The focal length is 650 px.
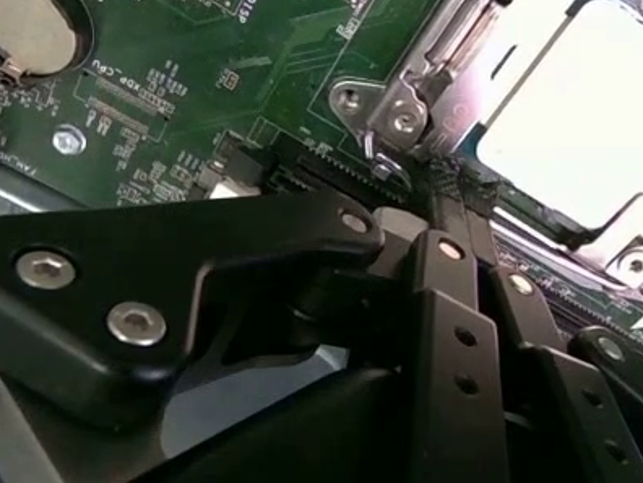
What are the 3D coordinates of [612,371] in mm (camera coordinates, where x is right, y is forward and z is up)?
(50, 106, -22)

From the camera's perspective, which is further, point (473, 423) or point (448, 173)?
point (448, 173)

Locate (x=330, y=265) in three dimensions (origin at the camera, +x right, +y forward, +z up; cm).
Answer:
(0.2, 10.7, -0.4)

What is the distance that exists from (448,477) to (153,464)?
0.032 m

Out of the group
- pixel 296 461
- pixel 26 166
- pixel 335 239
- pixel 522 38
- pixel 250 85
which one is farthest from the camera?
pixel 26 166

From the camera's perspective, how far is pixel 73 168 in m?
0.168

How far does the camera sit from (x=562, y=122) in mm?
136

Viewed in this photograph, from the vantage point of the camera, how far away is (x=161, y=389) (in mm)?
72

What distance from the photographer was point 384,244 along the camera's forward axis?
0.119 meters

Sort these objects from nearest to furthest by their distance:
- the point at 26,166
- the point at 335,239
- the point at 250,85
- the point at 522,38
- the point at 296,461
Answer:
the point at 296,461 → the point at 335,239 → the point at 522,38 → the point at 250,85 → the point at 26,166

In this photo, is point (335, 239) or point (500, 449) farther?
point (335, 239)

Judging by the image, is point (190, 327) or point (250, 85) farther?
point (250, 85)

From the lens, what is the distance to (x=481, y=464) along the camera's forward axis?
69mm

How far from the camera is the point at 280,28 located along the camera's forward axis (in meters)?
0.142

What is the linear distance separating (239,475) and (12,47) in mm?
119

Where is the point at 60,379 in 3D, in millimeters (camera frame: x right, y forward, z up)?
(-27, 71, -15)

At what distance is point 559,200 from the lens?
14.5cm

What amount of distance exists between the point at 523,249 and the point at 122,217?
0.350 feet

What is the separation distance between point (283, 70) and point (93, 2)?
1.69 inches

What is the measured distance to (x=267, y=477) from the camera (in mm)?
68

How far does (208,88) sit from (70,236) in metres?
0.077

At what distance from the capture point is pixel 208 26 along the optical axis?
144mm
